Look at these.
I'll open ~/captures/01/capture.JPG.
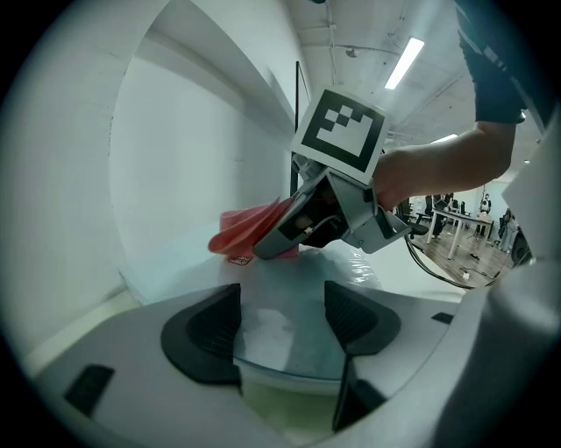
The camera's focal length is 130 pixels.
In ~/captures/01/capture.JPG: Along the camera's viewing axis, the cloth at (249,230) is 6 inches out.
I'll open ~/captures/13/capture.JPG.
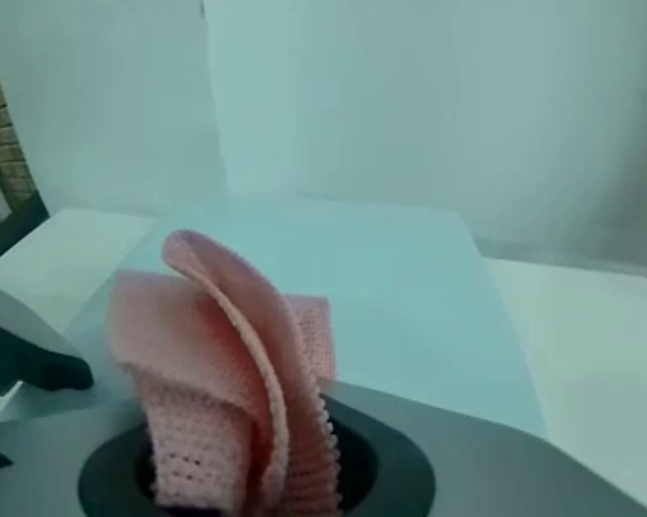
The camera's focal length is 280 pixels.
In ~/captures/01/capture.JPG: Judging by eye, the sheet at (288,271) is 5 inches from the camera.
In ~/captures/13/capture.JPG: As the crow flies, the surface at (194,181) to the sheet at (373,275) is 9 inches.
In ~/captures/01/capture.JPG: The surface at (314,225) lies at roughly 5 inches from the camera.
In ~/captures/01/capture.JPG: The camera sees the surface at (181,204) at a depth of 16 inches.
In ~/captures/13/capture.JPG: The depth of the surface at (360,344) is 6 inches.
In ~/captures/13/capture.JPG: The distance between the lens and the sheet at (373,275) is 7 inches.
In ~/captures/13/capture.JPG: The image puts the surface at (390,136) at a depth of 15 inches.
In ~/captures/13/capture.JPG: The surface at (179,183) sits 11 inches from the camera.
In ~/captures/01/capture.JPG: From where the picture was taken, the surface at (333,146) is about 3 inches away.
